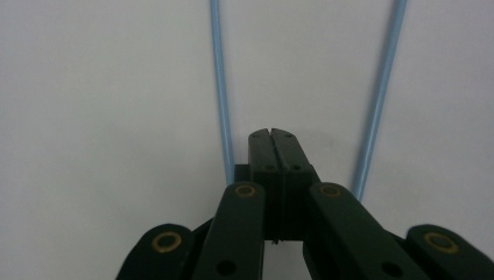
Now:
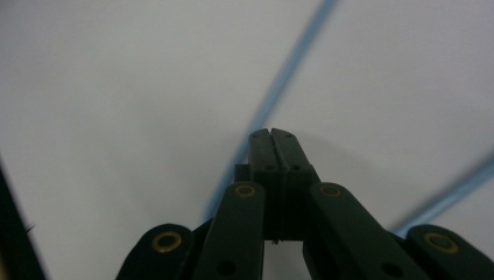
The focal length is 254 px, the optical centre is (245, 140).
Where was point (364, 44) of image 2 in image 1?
[136, 13]
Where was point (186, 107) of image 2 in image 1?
[11, 90]
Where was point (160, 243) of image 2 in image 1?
on the gripper
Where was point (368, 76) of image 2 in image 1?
[141, 35]
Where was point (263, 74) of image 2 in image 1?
[68, 50]
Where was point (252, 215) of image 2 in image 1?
on the gripper
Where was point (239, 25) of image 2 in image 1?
[46, 17]
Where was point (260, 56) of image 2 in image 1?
[64, 38]
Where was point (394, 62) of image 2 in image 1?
[157, 21]
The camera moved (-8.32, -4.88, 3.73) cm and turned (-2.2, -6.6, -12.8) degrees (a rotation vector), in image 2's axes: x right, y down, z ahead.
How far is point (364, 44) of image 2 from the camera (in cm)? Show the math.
Match in image 1: (136, 13)
Lens distortion: small
Corrected for the turn = (136, 13) rotated by (2.2, 6.6, 12.8) degrees = (198, -12)
Shift in x = 198 - 364 = -166 px
Pixels from centre = 198 - 245 = -47 px
Depth = (focal length × move right - pixels from centre × move ahead) / shift = (254 × (-8.32) - (-47) × 3.73) / (-166) = (-2113.28 - (-175.31)) / (-166) = -1937.97 / (-166) = 11.7 cm
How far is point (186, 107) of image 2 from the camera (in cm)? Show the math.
Match in image 1: (11, 90)
Lens distortion: small
Corrected for the turn = (11, 90) rotated by (2.2, 6.6, 12.8) degrees = (74, 41)
Shift in x = 74 - 186 = -112 px
Pixels from centre = 74 - 245 = -171 px
Depth = (focal length × move right - pixels from centre × move ahead) / shift = (254 × (-8.32) - (-171) × 3.73) / (-112) = (-2113.28 - (-637.83)) / (-112) = -1475.45 / (-112) = 13.2 cm
